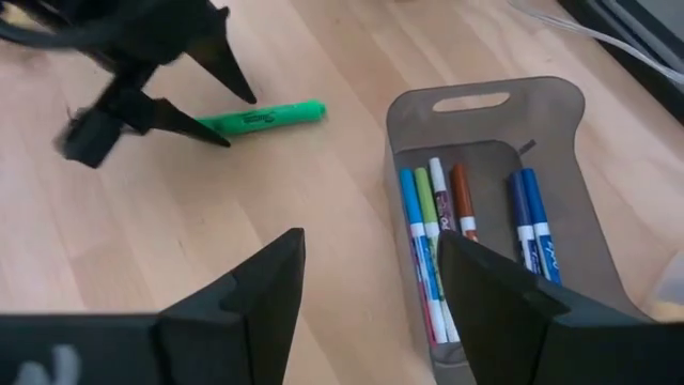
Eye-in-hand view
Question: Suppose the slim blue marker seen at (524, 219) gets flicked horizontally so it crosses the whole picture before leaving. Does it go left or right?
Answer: Left.

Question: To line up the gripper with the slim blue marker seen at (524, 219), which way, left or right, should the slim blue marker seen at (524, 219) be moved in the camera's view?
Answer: Left.

